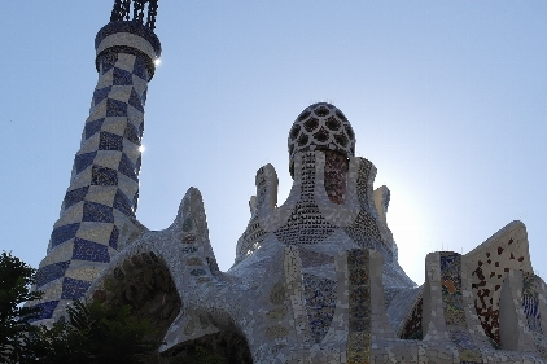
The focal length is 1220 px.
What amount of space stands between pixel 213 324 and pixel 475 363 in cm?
192

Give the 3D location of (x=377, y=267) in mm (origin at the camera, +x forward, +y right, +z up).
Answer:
(7212, 621, -510)

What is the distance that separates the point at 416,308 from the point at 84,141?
7.09m

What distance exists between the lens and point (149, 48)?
15201 millimetres

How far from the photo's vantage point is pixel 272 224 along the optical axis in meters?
9.86

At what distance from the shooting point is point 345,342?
6.83 m

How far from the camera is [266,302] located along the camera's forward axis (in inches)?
293

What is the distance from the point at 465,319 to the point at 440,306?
174 mm

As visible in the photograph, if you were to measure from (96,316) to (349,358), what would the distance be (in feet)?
4.83

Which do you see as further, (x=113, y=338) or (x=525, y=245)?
(x=525, y=245)

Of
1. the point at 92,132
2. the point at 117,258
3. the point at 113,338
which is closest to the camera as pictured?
the point at 113,338

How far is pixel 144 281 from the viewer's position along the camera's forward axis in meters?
9.10

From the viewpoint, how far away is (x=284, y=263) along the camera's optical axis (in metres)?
7.49

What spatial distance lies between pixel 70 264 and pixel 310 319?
17.7ft

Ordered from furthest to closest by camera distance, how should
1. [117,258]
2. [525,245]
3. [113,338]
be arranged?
[117,258], [525,245], [113,338]

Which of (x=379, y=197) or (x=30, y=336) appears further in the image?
(x=379, y=197)

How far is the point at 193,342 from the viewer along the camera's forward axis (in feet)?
25.9

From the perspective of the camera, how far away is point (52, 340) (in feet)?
20.1

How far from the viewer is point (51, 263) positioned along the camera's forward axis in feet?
40.9

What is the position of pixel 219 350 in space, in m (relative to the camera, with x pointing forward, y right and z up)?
(7.82, -0.35, -1.08)

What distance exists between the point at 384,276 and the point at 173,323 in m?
1.75

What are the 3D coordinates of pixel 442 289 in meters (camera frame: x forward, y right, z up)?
(7.23, 1.01, -0.64)

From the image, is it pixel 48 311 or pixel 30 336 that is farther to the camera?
pixel 48 311
